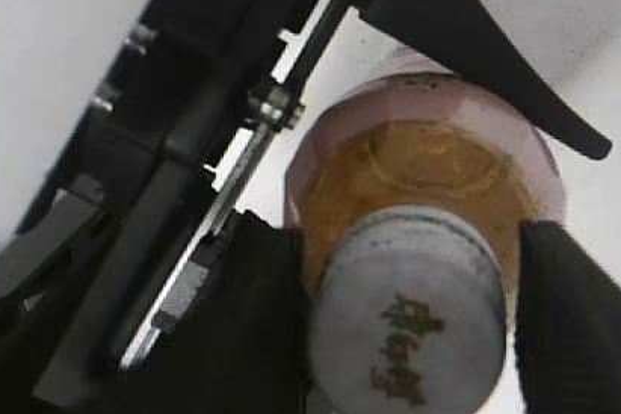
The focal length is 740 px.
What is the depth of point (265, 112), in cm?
14.4
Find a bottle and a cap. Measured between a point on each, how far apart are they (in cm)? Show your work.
Bottle: pixel (414, 180), depth ~ 13.7 cm
Cap: pixel (408, 334), depth ~ 10.5 cm
Gap across the image ~ 1.9 cm
Depth gap = 13.7 - 10.5 = 3.2 cm
Distance = sqrt(gap across the image**2 + depth gap**2) = sqrt(1.9**2 + 3.2**2) = 3.7 cm
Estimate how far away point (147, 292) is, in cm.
16.6
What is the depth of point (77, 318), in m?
0.162
